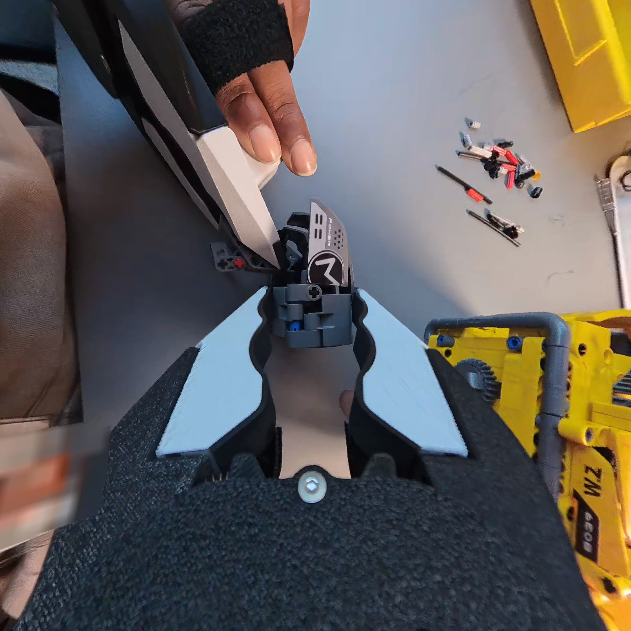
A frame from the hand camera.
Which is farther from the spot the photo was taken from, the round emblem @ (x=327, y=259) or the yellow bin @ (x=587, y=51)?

The yellow bin, I'd say.

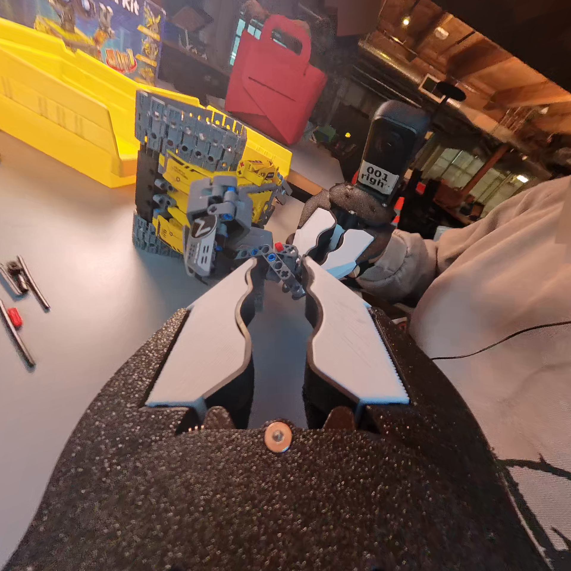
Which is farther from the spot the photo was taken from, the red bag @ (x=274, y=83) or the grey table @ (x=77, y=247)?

The red bag, I'd say.

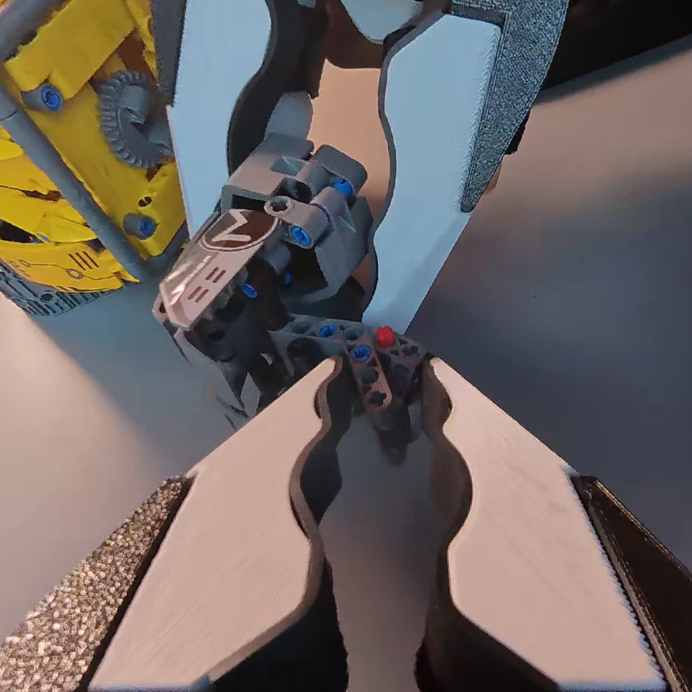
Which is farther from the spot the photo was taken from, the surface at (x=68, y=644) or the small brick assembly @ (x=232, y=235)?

The small brick assembly @ (x=232, y=235), I'd say.

